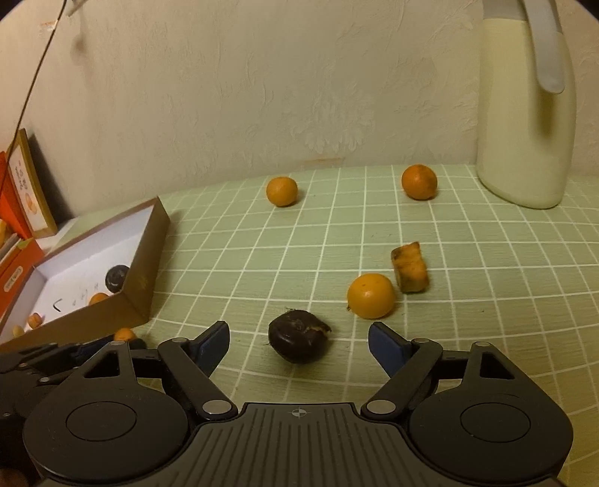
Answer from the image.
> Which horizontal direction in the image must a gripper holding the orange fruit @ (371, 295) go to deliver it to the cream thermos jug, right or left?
right
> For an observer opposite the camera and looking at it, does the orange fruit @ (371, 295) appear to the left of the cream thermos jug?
no
